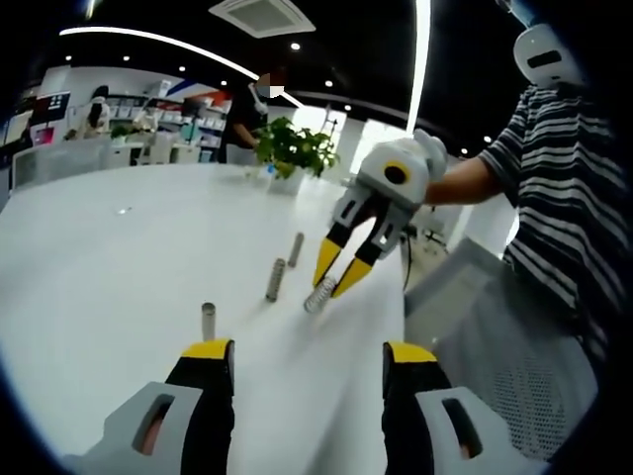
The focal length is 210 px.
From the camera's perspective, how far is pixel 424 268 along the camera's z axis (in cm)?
290.3

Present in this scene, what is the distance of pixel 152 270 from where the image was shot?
0.727 ft

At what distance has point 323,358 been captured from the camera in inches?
7.74

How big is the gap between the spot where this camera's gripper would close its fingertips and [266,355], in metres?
0.094

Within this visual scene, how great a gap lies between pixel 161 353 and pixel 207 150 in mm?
5054

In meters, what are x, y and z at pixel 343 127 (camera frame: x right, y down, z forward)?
(0.760, -2.903, 4.520)

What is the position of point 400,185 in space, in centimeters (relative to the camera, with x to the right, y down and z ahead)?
(9.0, -6.2, 19.6)

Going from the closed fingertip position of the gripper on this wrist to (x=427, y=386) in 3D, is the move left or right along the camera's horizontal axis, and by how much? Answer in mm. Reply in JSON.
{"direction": "right", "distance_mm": 41}

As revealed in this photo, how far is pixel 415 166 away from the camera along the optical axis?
0.559 feet

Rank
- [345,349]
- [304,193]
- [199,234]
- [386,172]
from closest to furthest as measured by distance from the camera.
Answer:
[386,172]
[345,349]
[199,234]
[304,193]

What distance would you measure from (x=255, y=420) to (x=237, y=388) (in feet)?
0.107

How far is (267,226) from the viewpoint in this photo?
48.3cm

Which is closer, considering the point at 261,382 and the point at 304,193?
the point at 261,382

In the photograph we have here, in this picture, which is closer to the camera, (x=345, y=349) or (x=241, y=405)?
(x=241, y=405)

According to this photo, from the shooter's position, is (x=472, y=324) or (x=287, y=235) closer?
(x=472, y=324)

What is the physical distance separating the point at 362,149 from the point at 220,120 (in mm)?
3478

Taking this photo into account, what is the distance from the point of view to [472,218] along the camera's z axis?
3.656 metres

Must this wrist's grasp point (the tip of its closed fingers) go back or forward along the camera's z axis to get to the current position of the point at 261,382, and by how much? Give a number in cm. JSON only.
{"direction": "forward", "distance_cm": 3.6}

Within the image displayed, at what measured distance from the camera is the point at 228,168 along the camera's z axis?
45.41 inches

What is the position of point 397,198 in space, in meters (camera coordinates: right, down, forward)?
(0.094, -0.052, 0.216)

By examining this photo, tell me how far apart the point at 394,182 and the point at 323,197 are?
89.2 centimetres

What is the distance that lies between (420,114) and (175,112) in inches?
204.07

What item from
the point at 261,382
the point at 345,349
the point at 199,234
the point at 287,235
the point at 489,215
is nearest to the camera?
the point at 261,382

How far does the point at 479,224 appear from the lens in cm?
339.2

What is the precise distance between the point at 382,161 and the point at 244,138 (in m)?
1.390

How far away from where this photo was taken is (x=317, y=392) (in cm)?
15.7

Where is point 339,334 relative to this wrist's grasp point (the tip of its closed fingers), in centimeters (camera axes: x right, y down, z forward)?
(2.9, 4.9, 12.0)
